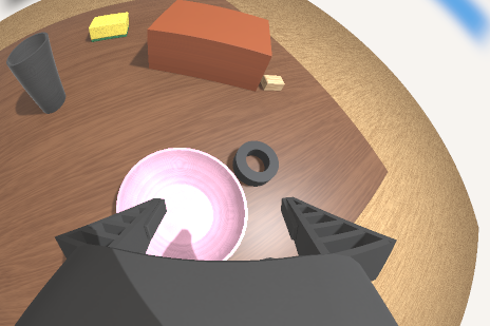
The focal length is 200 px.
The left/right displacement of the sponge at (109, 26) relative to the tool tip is 25.8 cm left.
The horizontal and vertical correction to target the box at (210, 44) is 3.0 cm left and 13.8 cm up.
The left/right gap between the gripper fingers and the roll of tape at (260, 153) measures 4.0 cm right.
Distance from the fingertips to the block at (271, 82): 27.3 cm.
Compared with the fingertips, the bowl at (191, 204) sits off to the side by 4.4 cm left.
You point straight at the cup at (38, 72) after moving 25.1 cm left and 11.2 cm up.
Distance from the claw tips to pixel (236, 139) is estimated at 17.4 cm.
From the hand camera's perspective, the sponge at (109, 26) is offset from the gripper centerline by 22.2 cm up.
